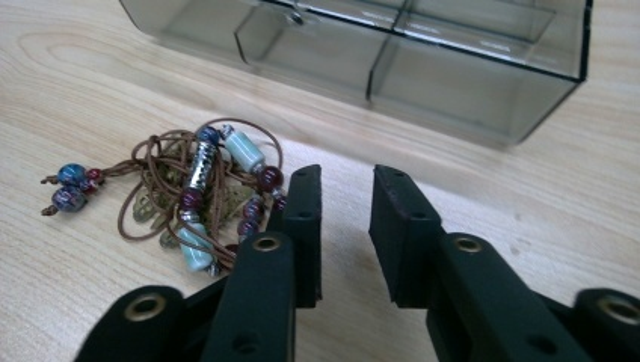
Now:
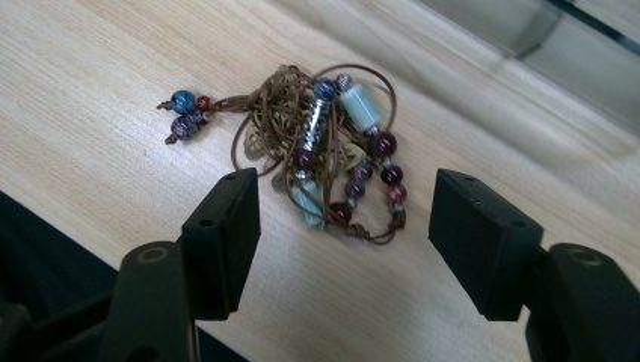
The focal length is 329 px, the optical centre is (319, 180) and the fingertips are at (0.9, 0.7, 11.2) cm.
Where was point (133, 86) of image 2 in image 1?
[23, 174]
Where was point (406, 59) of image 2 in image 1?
[285, 120]
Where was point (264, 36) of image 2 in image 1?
[162, 120]
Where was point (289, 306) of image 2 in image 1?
out of view
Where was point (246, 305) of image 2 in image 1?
out of view
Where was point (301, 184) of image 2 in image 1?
[186, 224]
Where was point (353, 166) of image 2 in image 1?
[244, 204]
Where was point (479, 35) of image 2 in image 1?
[342, 97]
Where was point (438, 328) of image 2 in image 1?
out of view
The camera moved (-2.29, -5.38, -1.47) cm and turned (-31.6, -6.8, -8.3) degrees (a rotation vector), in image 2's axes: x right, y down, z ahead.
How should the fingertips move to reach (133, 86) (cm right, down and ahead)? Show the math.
Same point in image 1: (23, 174)
Lens distortion: small
With the camera's turn undone = (23, 174) rotated by (31.6, 6.8, 8.3) degrees = (52, -68)
Shift in y = -68 - 86 = -154 px
Pixels from centre = -68 - 180 = -248 px
Depth = (focal length · move down - pixels from centre · move ahead) / shift = (329 · (-5.38) - (-248) · (-1.47)) / (-154) = (-1770.02 - 364.56) / (-154) = -2134.58 / (-154) = 13.9 cm
Right of the camera = (x - centre x) · depth / focal length = (133 - 319) · 13.9 / 329 = -7.9 cm
Down from the camera = (y - centre y) · depth / focal length = (86 - 180) · 13.9 / 329 = -4.0 cm
From the fingertips = (right, down, depth) - fingertips = (-7.9, -4.0, 13.9) - (0.9, 0.7, 11.2) = (-8.8, -4.7, 2.7) cm
Would closing now pinch that exact spot? no
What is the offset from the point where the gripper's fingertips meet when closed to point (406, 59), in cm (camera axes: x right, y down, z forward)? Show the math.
Same point in image 1: (285, 120)
Lens distortion: small
With the camera's turn undone = (285, 120) rotated by (31.6, 6.8, 8.3) degrees = (349, -117)
Shift in y = -117 - 59 = -176 px
Pixels from centre = -117 - 180 = -297 px
Depth = (focal length · move down - pixels from centre · move ahead) / shift = (329 · (-5.38) - (-297) · (-1.47)) / (-176) = (-1770.02 - 436.59) / (-176) = -2206.61 / (-176) = 12.5 cm
Right of the camera = (x - centre x) · depth / focal length = (406 - 319) · 12.5 / 329 = 3.3 cm
Down from the camera = (y - centre y) · depth / focal length = (59 - 180) · 12.5 / 329 = -4.6 cm
From the fingertips = (right, down, depth) - fingertips = (3.3, -4.6, 12.5) - (0.9, 0.7, 11.2) = (2.4, -5.3, 1.3) cm
Would closing now pinch that exact spot? no
